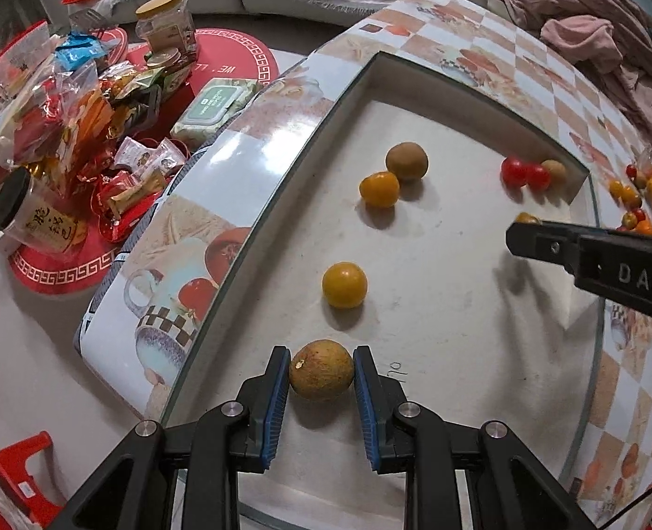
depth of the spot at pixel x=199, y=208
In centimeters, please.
16.3 cm
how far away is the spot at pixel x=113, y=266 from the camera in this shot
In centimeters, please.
15.0 cm
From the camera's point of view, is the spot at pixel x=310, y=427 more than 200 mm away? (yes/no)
no
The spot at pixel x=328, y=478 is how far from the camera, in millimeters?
114 mm
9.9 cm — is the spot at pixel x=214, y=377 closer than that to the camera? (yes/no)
no
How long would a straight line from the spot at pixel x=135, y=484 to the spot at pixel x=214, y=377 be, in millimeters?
90 mm
